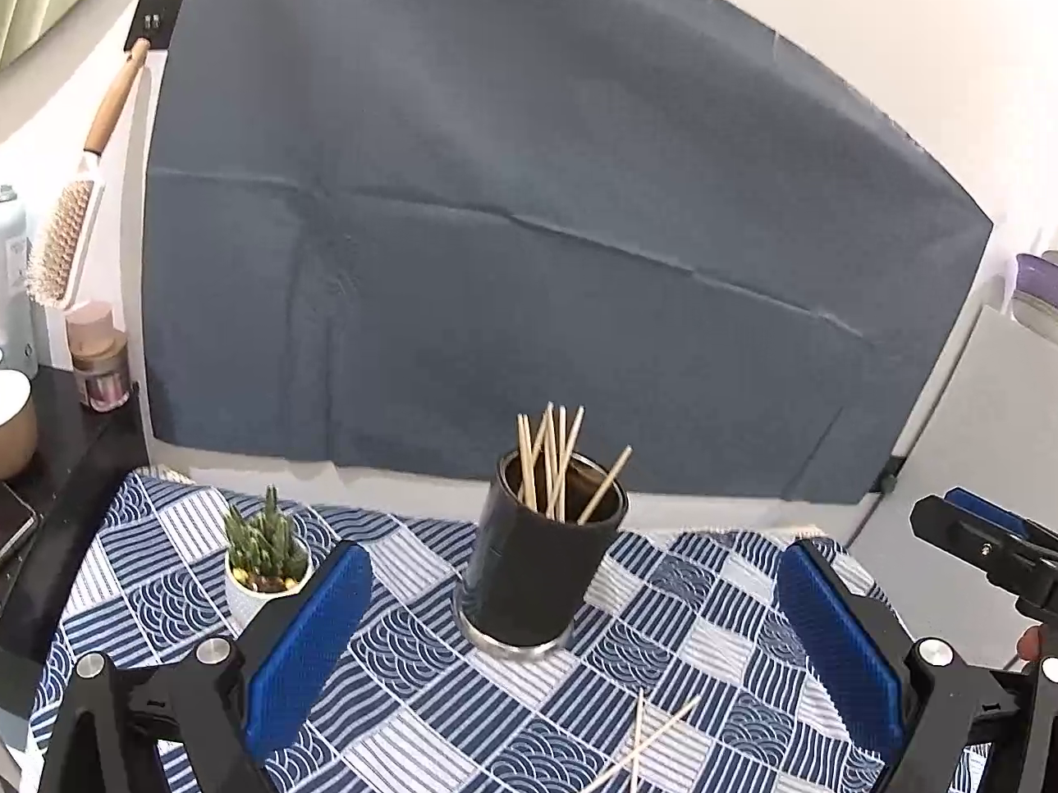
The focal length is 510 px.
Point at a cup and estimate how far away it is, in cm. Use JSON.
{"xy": [530, 571], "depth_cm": 36.4}
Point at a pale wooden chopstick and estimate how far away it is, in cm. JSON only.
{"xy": [694, 700], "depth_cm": 40.5}
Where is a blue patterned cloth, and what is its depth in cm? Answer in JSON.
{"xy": [425, 771], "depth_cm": 28.2}
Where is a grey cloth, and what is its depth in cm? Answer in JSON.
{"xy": [471, 167], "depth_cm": 41.8}
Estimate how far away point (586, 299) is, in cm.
51.7
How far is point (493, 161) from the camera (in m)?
0.420
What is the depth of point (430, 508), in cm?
59.8
